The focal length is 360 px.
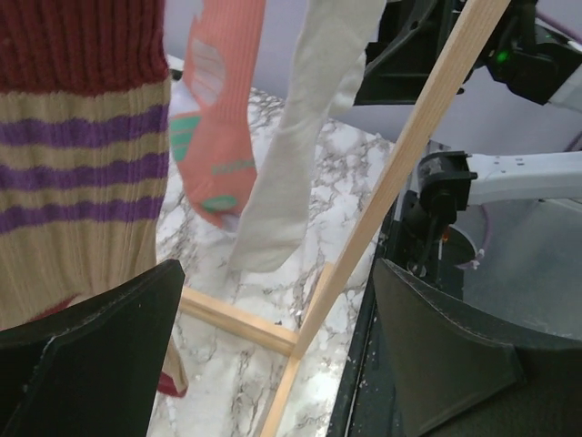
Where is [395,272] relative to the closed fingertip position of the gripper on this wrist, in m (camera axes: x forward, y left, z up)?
(-0.024, -0.042, 0.001)

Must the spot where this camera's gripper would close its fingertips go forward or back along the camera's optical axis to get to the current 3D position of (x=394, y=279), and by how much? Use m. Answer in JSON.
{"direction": "back", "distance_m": 0.027}

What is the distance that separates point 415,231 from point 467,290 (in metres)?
0.119

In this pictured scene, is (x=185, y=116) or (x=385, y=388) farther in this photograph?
(x=385, y=388)

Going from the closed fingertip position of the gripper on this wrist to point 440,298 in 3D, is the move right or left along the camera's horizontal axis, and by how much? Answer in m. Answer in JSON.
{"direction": "right", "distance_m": 0.048}

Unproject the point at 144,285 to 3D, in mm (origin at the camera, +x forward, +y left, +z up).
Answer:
(114, 48, -20)

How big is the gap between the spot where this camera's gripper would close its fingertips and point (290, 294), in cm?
33.4

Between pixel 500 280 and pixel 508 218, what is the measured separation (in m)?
0.172

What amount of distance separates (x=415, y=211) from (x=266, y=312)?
288 mm

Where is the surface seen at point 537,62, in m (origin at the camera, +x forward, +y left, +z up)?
(0.355, -0.246, 0.162)

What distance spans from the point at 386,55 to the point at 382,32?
0.099 m

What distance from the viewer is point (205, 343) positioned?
406 millimetres

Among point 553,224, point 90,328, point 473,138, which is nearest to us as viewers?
point 90,328

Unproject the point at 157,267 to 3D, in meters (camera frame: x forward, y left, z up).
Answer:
(0.133, 0.051, -0.017)

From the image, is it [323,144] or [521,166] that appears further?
[323,144]

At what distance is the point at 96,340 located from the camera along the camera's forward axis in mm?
85

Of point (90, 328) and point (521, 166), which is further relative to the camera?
point (521, 166)

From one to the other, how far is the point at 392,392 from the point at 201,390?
0.216 metres

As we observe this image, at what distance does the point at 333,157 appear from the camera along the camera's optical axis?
0.707 meters

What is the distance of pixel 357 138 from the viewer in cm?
77.2

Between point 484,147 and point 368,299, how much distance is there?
509 millimetres

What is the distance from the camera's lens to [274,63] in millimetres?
808

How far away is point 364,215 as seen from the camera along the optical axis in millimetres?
231

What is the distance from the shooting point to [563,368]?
0.154ft

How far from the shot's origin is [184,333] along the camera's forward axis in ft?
1.340

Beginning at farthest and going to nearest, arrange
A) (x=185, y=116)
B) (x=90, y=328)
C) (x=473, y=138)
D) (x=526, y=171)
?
1. (x=473, y=138)
2. (x=526, y=171)
3. (x=185, y=116)
4. (x=90, y=328)

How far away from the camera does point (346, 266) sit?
26.9cm
